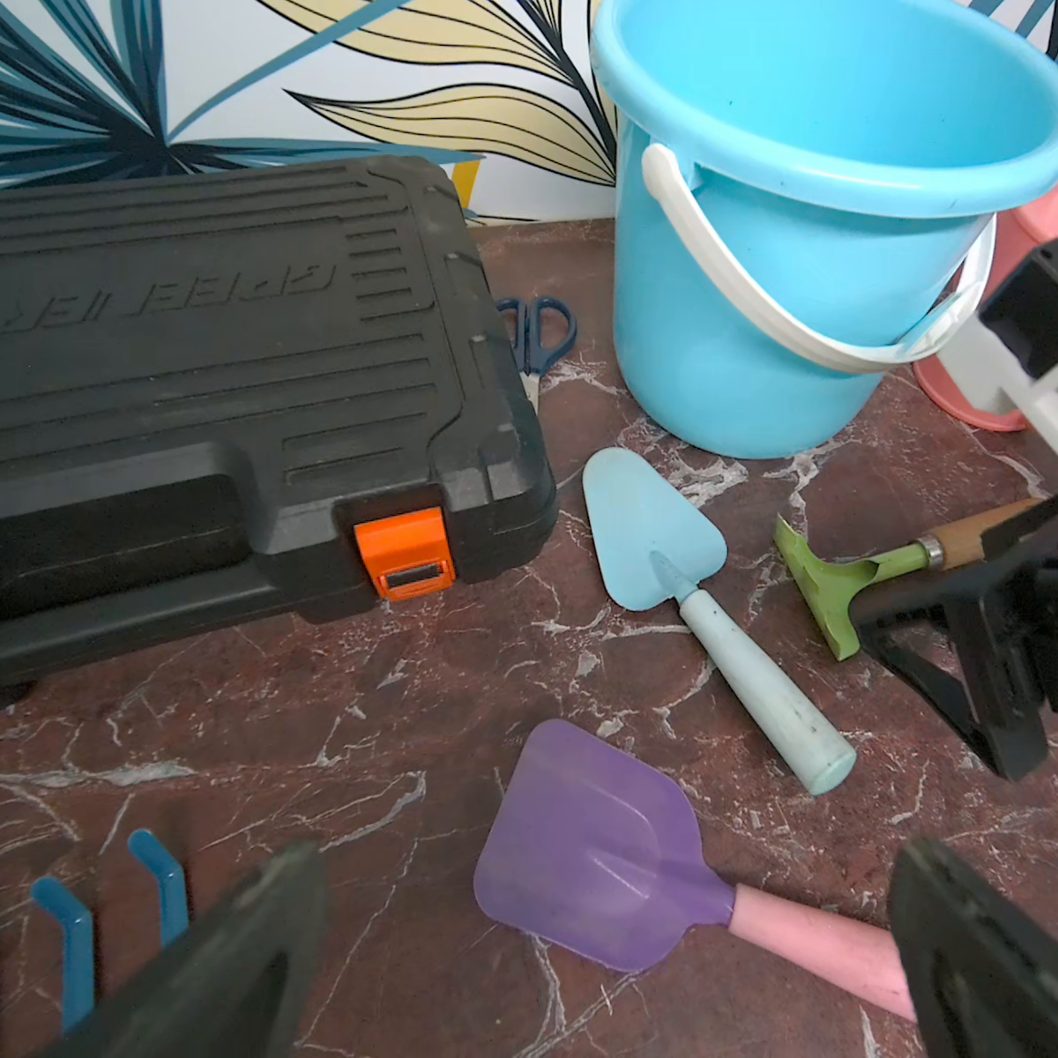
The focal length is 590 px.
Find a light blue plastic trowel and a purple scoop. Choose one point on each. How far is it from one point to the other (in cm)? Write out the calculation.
Light blue plastic trowel: pixel (658, 538), depth ~ 33.5 cm
Purple scoop: pixel (593, 872), depth ~ 24.3 cm
Offset across the image ~ 13.1 cm
Depth offset = 33.5 - 24.3 = 9.2 cm
Distance = sqrt(offset across the image**2 + depth offset**2) = sqrt(13.1**2 + 9.2**2) = 16.0 cm
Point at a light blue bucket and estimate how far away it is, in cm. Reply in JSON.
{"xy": [834, 134], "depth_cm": 36.1}
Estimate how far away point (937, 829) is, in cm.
27.1
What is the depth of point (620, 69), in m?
0.236
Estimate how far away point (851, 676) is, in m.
0.307
